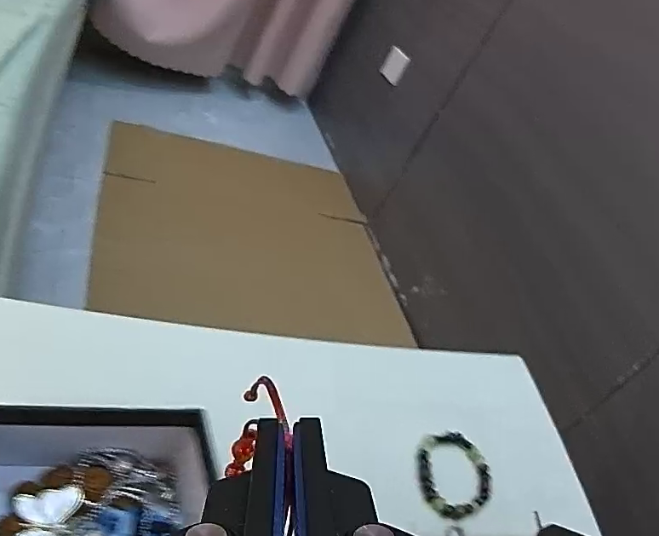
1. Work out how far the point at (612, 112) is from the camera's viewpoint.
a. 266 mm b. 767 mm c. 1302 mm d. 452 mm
b
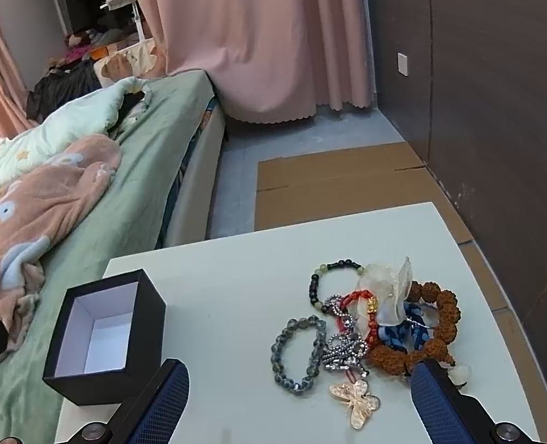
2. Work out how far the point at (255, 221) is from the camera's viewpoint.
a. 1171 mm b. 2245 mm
a
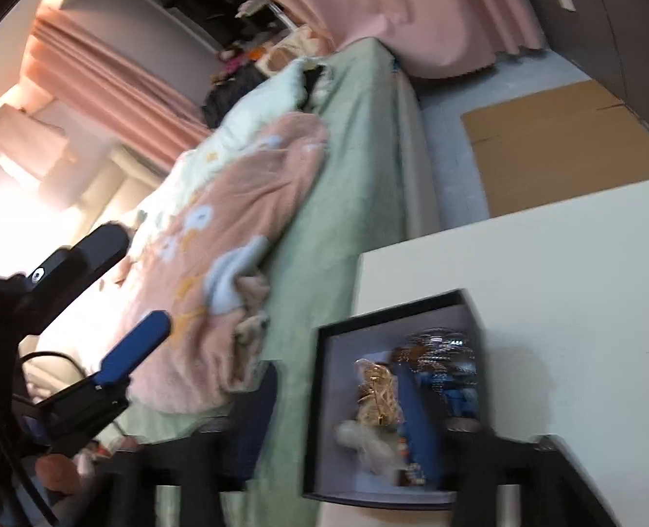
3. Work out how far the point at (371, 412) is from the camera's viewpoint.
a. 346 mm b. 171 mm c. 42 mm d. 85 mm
b
